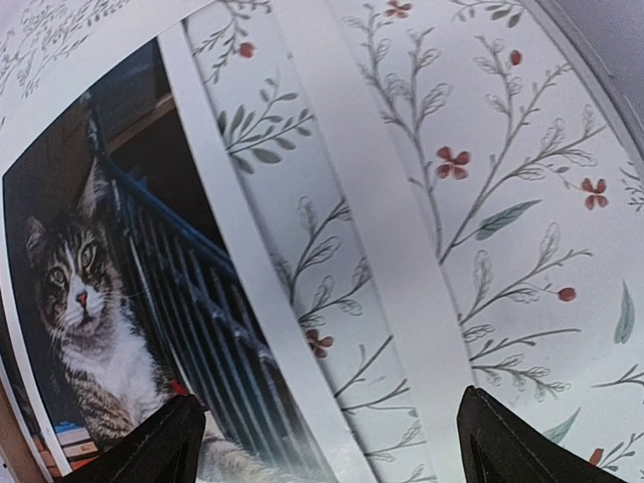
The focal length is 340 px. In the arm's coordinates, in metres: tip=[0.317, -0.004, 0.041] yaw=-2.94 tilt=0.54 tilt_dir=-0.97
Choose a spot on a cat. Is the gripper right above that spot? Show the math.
Cat: pixel (119, 382)
Where the gripper would land: (348, 377)
Error right in the image ≈ -0.124 m
Error up in the image ≈ -0.021 m
Image right, in the arm's axes = (cos(yaw), sin(yaw)) = (cos(-2.94), sin(-2.94)) = (-0.980, -0.200)
Image up, in the arm's axes = (-sin(yaw), cos(yaw)) = (0.200, -0.980)
Move = error right * image right + error up * image up = -0.124 * (-0.980, -0.200) + (-0.021) * (0.200, -0.980) = (0.117, 0.045) m
Target = tip + move = (0.317, -0.004) + (0.117, 0.045) = (0.434, 0.041) m
Length of the move = sqrt(0.117^2 + 0.045^2) = 0.125 m
Lined up (within 0.02 m)? 0.125 >= 0.02, so no
